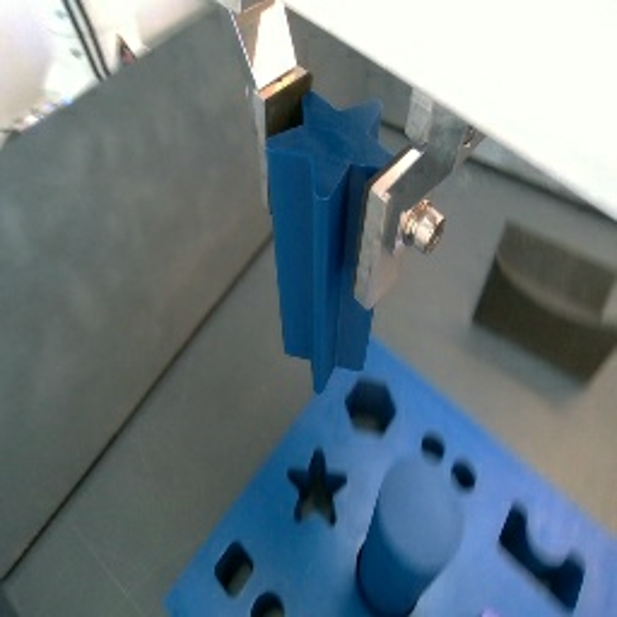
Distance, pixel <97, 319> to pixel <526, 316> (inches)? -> 16.6 inches
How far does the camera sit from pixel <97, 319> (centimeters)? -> 35.6 centimeters
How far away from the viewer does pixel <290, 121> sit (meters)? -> 0.141 meters
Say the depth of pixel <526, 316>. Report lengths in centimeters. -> 37.9 centimeters
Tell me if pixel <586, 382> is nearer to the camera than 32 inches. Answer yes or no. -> yes
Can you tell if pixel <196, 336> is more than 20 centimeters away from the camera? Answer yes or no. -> yes
